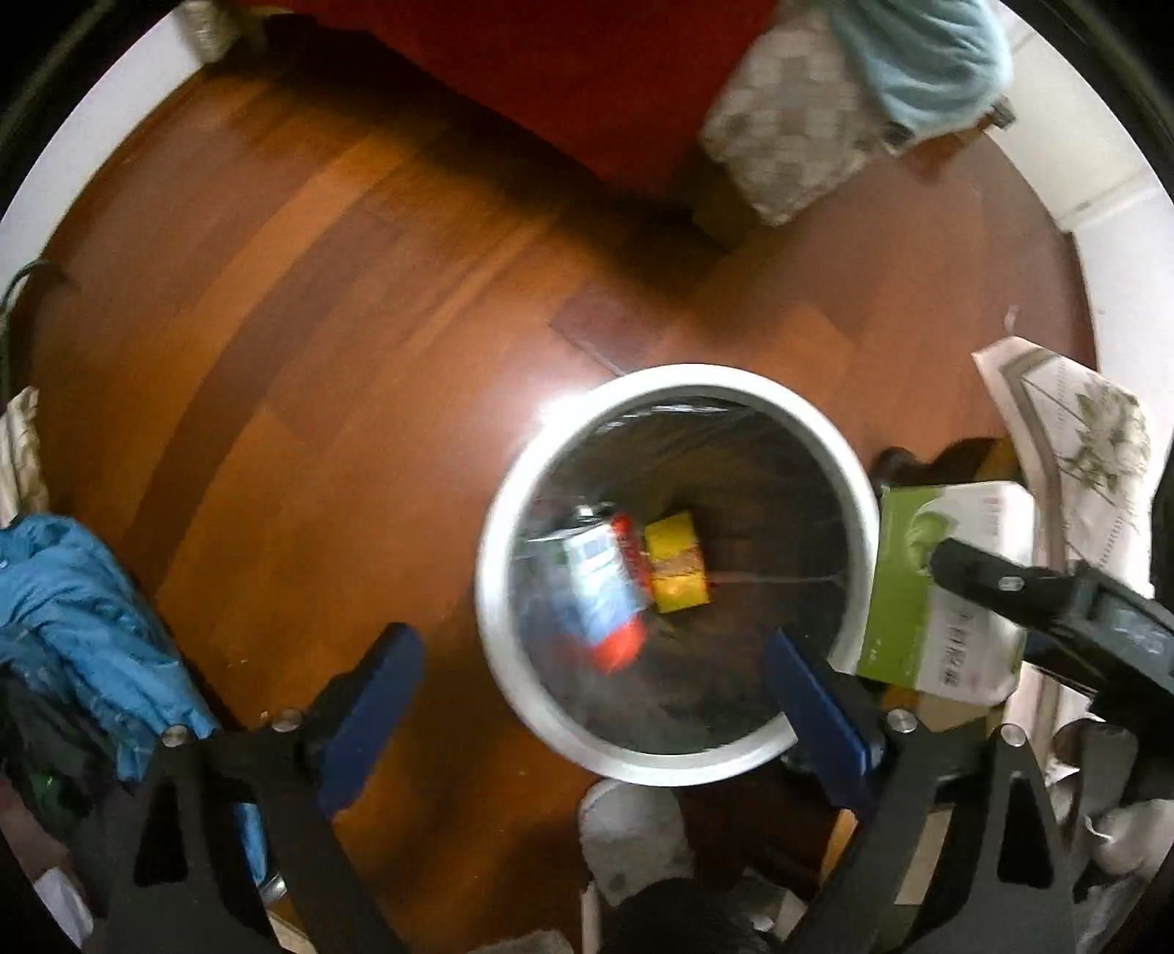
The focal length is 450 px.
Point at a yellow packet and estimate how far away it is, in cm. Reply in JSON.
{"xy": [676, 562], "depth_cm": 45.2}
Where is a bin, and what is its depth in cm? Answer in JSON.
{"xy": [507, 529], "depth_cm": 22.0}
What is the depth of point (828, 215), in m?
0.588
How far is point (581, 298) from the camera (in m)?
0.511
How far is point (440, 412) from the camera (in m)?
0.478
